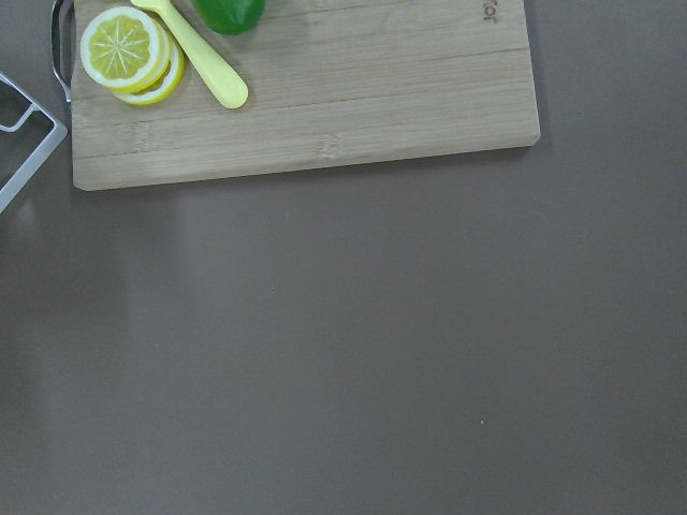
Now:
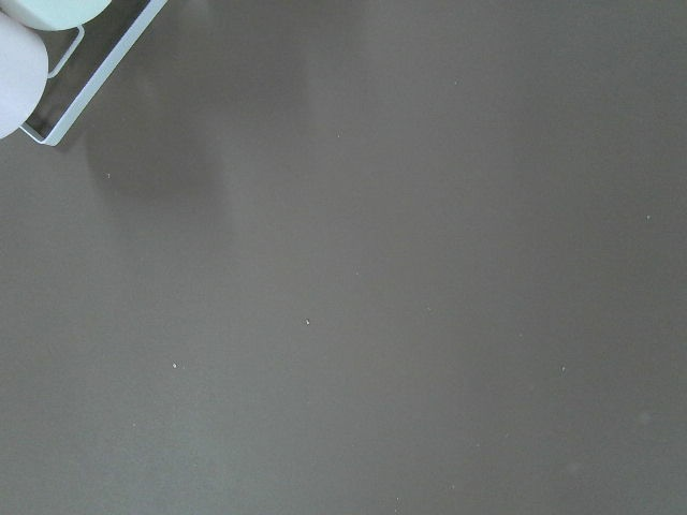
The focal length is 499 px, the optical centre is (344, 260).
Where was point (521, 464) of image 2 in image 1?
out of view
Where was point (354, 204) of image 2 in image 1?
[173, 415]
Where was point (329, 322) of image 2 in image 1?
out of view
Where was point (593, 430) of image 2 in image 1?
out of view
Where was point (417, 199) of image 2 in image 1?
[237, 408]
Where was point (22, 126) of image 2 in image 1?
out of view
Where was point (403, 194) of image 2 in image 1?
[222, 404]
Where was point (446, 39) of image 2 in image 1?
[259, 246]
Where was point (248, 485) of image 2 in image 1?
out of view
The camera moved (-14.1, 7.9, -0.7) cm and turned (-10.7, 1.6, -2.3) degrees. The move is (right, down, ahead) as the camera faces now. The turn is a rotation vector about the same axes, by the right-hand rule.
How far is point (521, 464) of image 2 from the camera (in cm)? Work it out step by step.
Match in image 1: out of view, so can't triangulate
Estimated depth: about 38.2 cm
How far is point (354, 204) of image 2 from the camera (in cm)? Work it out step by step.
Match in image 1: (173, 415)
Lens distortion: small
Without the rotation = (173, 415) rotated by (10.7, -1.6, 2.3) degrees = (160, 311)
Shift in x = 160 - 354 = -194 px
Pixels from centre = 160 - 344 = -184 px
Depth = (focal length * move right - pixels from centre * move ahead) / shift = (499 * (-14.1) - (-184) * (-0.7)) / (-194) = (-7035.9 - 128.8) / (-194) = -7164.7 / (-194) = 36.9 cm
